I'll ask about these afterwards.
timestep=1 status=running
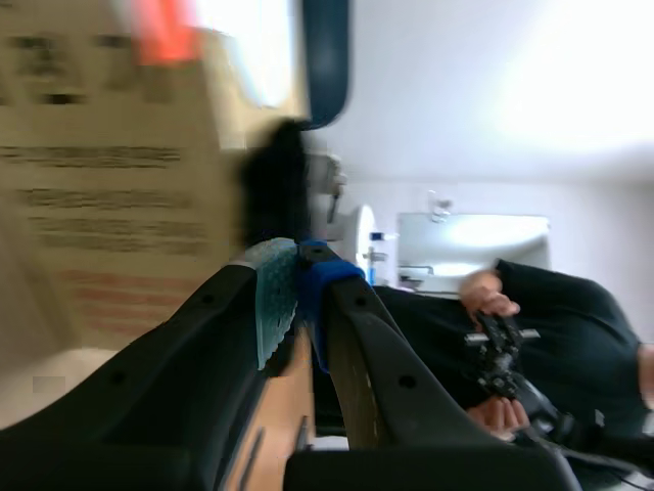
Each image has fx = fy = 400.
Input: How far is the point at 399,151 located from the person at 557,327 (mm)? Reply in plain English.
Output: A straight line from the point at 399,151 to the person at 557,327 would be 1517 mm long.
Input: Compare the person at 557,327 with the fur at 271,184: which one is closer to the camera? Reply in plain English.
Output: Measured from the camera, the closer of the person at 557,327 and the fur at 271,184 is the fur.
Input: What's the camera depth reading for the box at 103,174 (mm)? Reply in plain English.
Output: The z-distance from the camera to the box at 103,174 is 138 mm.
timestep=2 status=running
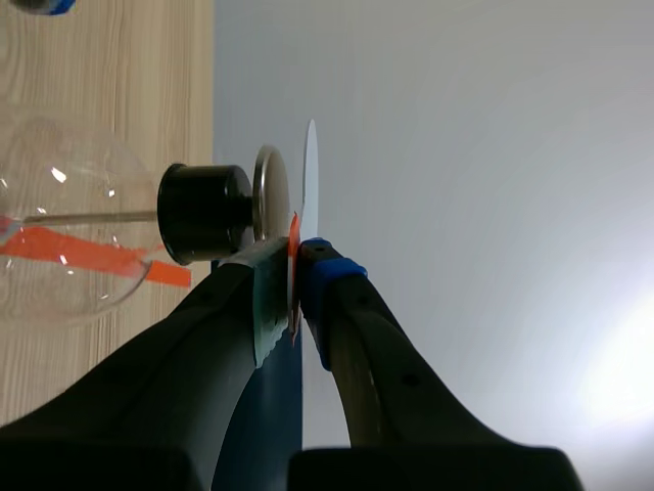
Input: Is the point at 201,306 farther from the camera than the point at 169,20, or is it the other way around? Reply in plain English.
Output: Ranking the point at 201,306 and the point at 169,20 by depth, the farther comes out as the point at 169,20.
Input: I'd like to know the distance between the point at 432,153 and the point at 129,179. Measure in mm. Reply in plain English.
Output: The estimated distance from the point at 129,179 to the point at 432,153 is 475 mm.
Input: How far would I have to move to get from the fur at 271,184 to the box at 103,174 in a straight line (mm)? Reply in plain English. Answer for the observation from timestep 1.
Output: The segment joining the fur at 271,184 and the box at 103,174 has a length of 58 mm.
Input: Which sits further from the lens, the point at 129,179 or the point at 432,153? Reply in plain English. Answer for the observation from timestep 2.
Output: Out of the point at 432,153 and the point at 129,179, the one further from the camera is the point at 432,153.
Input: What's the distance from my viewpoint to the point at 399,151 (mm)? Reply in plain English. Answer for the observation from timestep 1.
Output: Along the camera's viewing axis, the point at 399,151 is 2250 mm out.
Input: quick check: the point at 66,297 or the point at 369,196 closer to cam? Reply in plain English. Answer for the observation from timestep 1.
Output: Comparing how far the point at 66,297 and the point at 369,196 are from the camera, the nearer is the point at 66,297.
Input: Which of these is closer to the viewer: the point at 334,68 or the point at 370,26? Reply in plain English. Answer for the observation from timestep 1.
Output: Of the point at 334,68 and the point at 370,26, the lower depth value goes to the point at 334,68.
